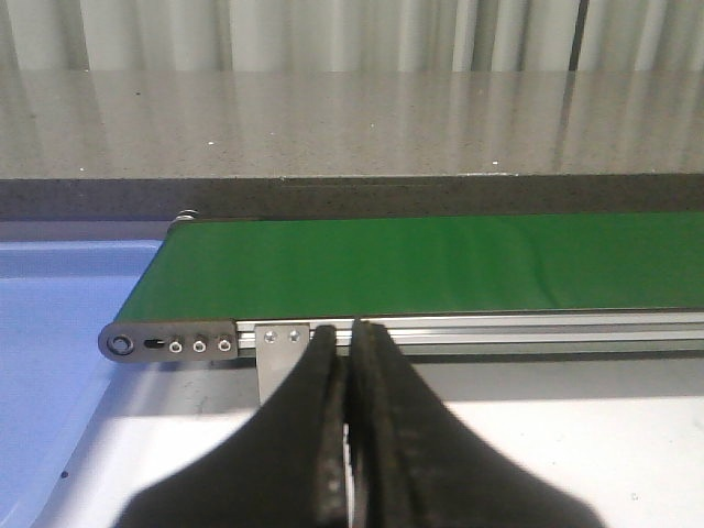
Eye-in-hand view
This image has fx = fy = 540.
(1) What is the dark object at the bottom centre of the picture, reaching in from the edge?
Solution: Dark gripper fingers
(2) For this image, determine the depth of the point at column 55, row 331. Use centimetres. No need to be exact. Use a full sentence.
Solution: Relative to the camera, the point at column 55, row 331 sits at a depth of 43 cm.
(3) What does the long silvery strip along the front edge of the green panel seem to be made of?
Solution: It seems to be made of shiny metal.
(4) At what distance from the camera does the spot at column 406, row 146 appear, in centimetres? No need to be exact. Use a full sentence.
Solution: The range from the camera to the spot at column 406, row 146 is 59 cm.
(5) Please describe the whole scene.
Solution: A flat green panel with a silvery rail along its front edge lies across the middle of the view, with a blue surface to its left and a pale surface in front. Behind it are a dark band, a brownish-grey band and a light upright background with vertical lines. A dark, blurry gripper reaches in from the bottom.
